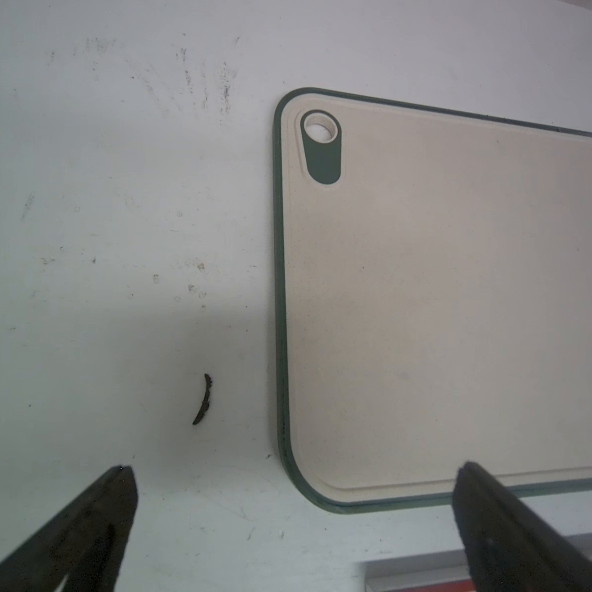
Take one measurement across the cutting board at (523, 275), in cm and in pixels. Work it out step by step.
Physical size ~ 29.6 cm
Edge pixels: (521, 121), (527, 493)
Apparent size = sqrt((527 - 521)**2 + (493 - 121)**2) = 372 px
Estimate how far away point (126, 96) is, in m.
0.241
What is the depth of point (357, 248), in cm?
23.3
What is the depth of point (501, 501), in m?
0.077
